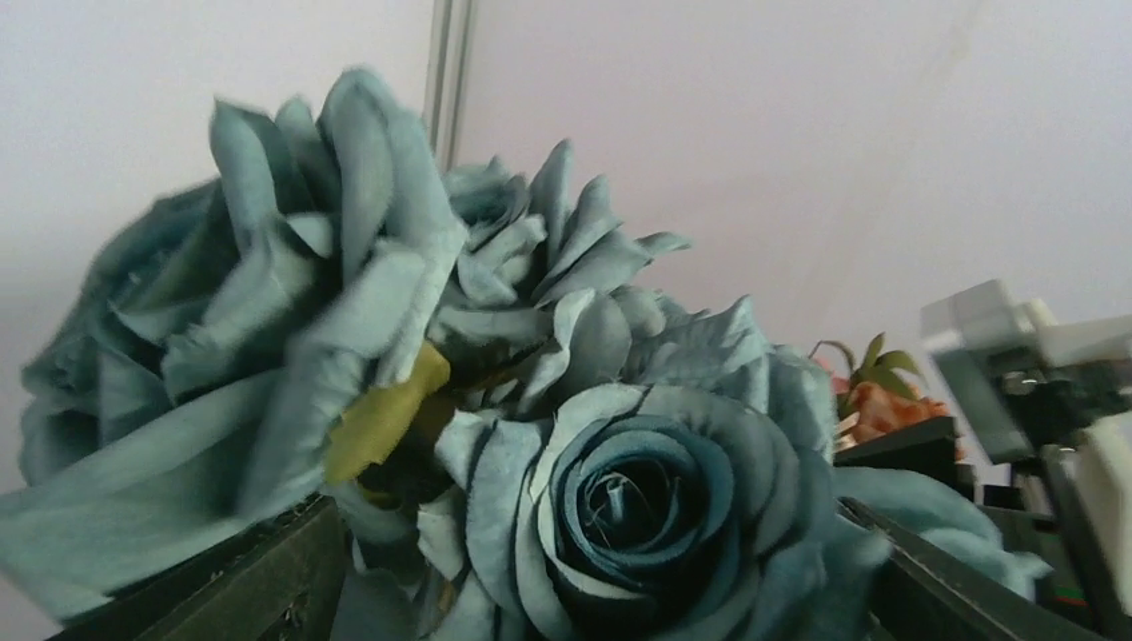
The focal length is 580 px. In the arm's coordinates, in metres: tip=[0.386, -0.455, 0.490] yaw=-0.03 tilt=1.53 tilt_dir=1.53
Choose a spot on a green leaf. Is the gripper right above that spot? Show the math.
Green leaf: at (879, 341)
Going straight down, the gripper lands at: (579, 527)
Error right in the picture ≈ 0.166 m
Error up in the picture ≈ 0.191 m
Picture right, in the arm's axes = (cos(yaw), sin(yaw)) = (cos(-0.03), sin(-0.03)) = (1.000, -0.030)
Picture up, in the arm's axes = (-sin(yaw), cos(yaw)) = (0.030, 1.000)
Move = error right × picture right + error up × picture up = 0.166 × (1.000, -0.030) + 0.191 × (0.030, 1.000) = (0.172, 0.186) m
New position = tip + move = (0.386, -0.455) + (0.172, 0.186) = (0.558, -0.269) m
Length of the move = √(0.172² + 0.186²) = 0.253 m
Lined up (within 0.02 m)? 0.253 ≥ 0.02, so no
